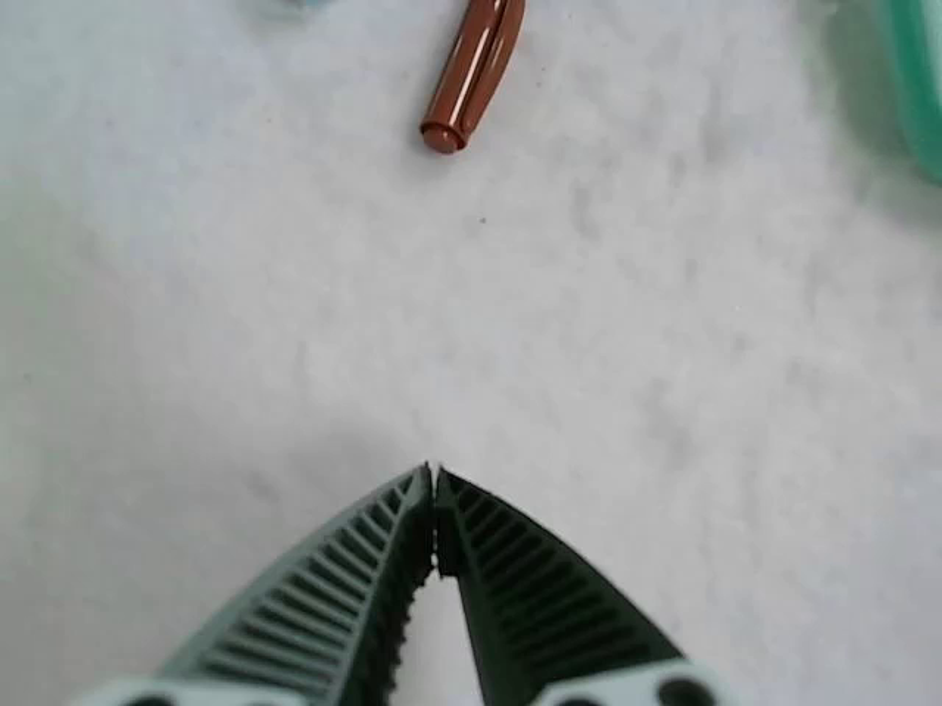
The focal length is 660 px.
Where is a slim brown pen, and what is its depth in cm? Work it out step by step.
Position in the image: (471, 74)
Edge pixels: (446, 62), (499, 83)
Span in pixels = √((499 - 446)² + (83 - 62)²) = 57 px
Actual span ≈ 1.3 cm
Depth = focal length × actual span / span in pixels = 660 × 1.3 / 57 = 15.1 cm
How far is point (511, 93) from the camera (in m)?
0.159
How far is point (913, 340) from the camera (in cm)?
14.6
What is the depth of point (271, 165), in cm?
15.7
